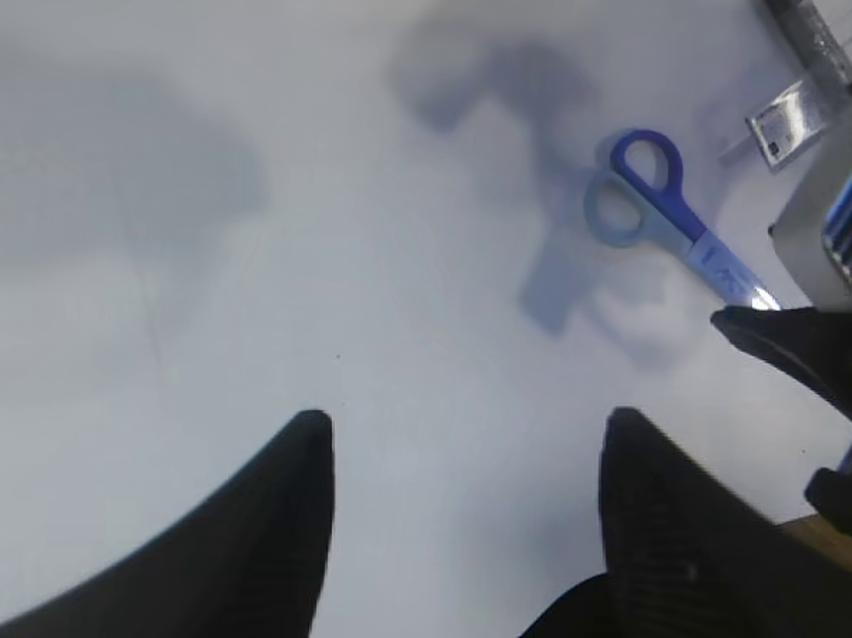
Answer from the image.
The left-right offset of the blue scissors with respect to the end effector is 82 mm right.
The fingertips would draw level with the blue scissors after a forward move of 168 mm.
